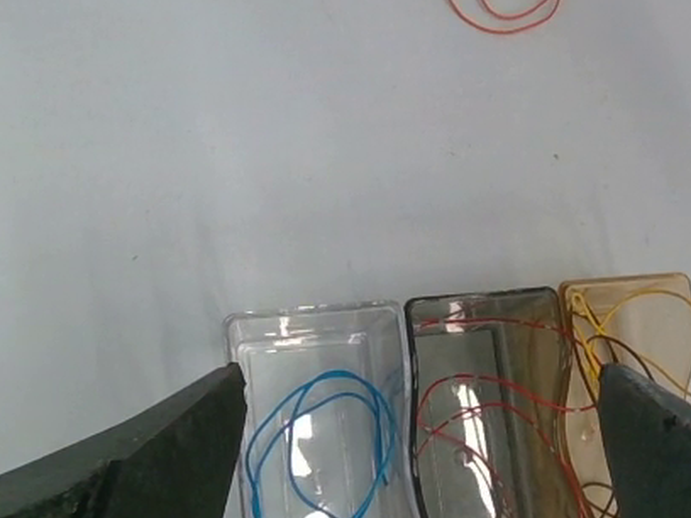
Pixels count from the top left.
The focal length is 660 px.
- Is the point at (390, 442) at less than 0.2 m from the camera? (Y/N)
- N
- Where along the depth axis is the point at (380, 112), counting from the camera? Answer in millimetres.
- The camera is 400 mm from the point at (380, 112).
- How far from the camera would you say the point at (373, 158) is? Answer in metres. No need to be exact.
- Depth: 0.39 m.
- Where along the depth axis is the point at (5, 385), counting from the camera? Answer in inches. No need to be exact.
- 13 in.
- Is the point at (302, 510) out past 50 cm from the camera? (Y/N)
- N
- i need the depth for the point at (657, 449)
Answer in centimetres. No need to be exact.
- Somewhere near 11 cm.
